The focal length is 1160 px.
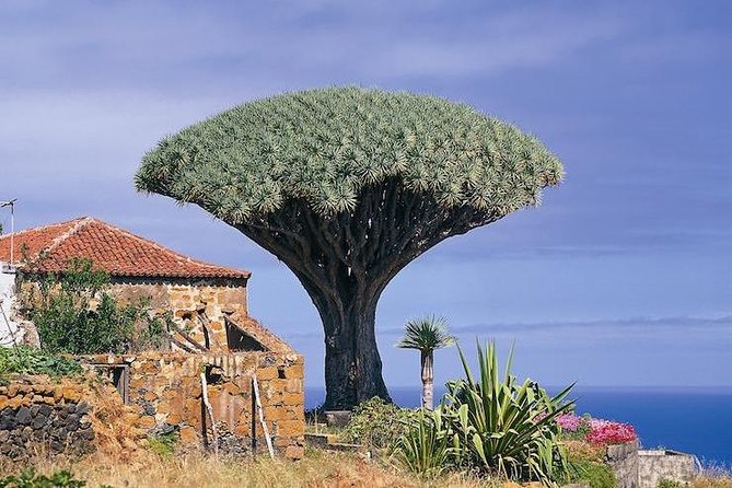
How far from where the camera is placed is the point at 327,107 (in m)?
29.0

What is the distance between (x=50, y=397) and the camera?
18.2m

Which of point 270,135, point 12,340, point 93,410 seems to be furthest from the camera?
point 270,135

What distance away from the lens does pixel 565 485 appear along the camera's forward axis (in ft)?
59.0

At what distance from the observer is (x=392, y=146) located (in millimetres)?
27641

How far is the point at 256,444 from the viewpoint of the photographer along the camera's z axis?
2244cm

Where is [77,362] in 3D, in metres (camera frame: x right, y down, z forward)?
(-4.98, 2.05, 20.06)

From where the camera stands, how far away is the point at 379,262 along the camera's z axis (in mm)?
29688

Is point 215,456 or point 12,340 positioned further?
point 12,340

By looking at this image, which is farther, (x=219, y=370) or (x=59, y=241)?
(x=59, y=241)

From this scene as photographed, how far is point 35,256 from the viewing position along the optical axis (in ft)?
88.9

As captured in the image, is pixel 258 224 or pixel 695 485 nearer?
pixel 695 485

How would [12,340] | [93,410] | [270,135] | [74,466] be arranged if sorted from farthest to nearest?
[270,135] > [12,340] > [93,410] > [74,466]

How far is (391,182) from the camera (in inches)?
1130

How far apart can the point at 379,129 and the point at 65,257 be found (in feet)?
26.4

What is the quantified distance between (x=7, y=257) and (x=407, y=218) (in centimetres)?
969

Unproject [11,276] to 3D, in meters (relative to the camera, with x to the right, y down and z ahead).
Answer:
(-7.94, 0.72, 26.05)

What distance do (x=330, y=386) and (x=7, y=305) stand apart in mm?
8789

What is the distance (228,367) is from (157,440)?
7.09 ft

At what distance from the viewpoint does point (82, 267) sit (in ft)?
86.5

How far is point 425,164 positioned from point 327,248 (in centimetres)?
341

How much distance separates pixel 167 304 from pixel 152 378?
7.20 meters

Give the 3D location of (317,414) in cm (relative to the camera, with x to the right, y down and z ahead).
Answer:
(-121, 428, 2925)
